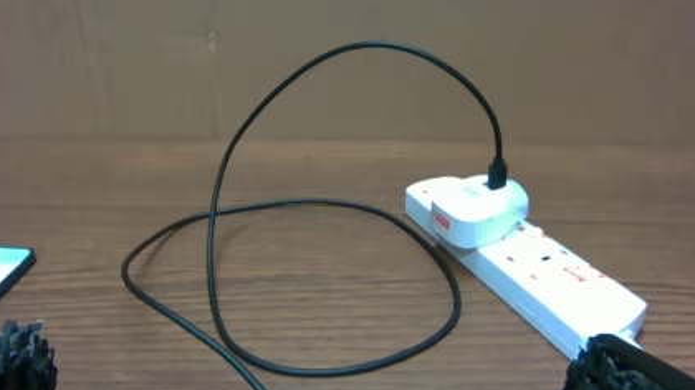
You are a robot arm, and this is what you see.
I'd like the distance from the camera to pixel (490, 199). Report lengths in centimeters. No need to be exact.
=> 40 cm.
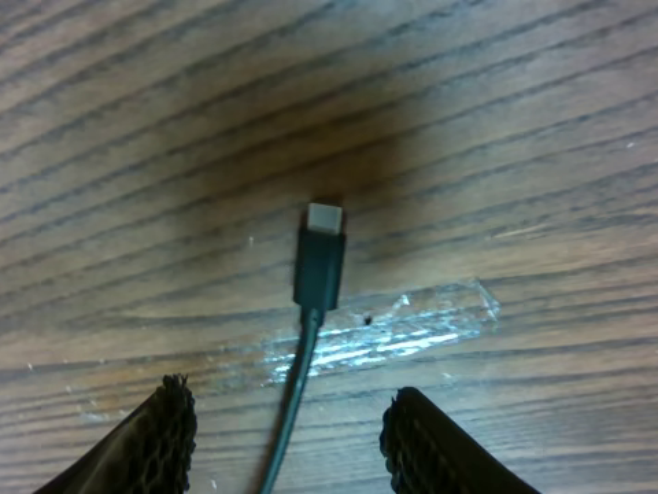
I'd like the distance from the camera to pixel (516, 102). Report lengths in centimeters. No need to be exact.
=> 10 cm.
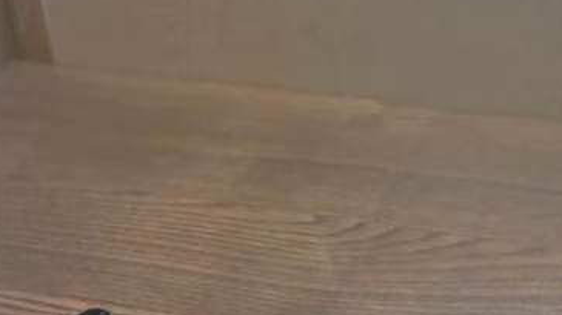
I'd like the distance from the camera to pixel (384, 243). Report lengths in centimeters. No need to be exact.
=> 38 cm.
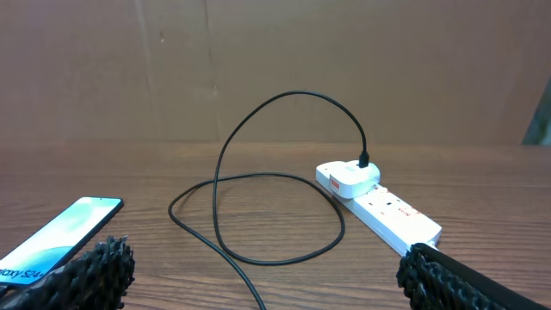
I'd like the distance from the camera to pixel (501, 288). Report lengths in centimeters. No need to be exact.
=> 6 cm.
